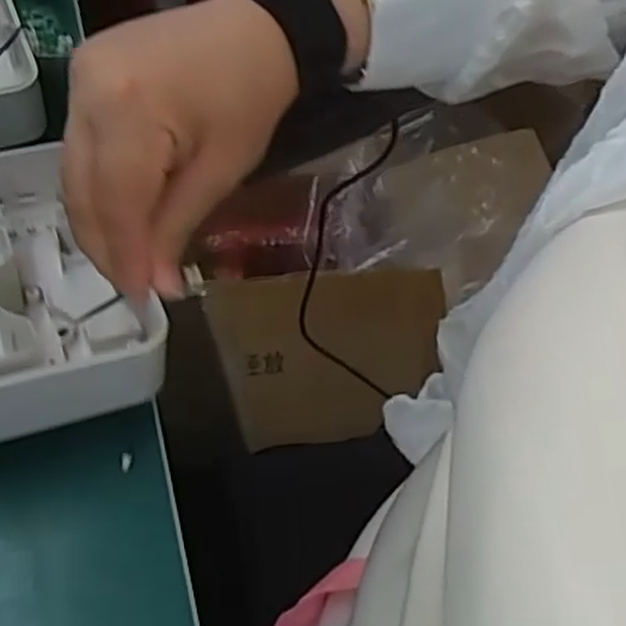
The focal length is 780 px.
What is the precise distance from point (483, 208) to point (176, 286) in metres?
0.57

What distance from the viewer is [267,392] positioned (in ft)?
2.39

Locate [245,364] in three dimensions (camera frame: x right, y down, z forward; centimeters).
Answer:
(-6.3, 4.8, 72.5)

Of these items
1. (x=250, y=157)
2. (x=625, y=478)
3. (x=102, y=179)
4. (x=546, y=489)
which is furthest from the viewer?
(x=250, y=157)

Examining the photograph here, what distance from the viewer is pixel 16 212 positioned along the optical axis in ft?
1.22

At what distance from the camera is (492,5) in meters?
0.33

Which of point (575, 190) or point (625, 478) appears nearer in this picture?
point (625, 478)

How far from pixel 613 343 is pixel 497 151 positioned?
25.28 inches

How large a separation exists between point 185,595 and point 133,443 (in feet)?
0.22

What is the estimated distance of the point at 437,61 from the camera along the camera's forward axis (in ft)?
1.14

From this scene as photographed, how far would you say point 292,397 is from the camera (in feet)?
2.40

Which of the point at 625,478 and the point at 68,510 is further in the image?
the point at 68,510

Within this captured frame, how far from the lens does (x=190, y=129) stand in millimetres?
284

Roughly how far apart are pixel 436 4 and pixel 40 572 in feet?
0.92

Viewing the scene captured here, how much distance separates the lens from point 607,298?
0.768 feet

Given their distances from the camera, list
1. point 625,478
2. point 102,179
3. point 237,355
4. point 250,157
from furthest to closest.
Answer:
point 237,355
point 250,157
point 102,179
point 625,478

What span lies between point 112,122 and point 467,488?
0.572 feet

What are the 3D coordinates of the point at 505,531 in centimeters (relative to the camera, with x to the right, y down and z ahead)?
(5.9, 6.7, 24.6)

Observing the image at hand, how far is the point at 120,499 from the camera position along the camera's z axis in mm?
324

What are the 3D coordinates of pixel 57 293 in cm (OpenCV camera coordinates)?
(-12.1, -0.9, 36.3)

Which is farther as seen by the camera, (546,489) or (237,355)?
(237,355)

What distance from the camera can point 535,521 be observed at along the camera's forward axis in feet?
0.78

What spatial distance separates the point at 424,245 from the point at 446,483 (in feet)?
1.74
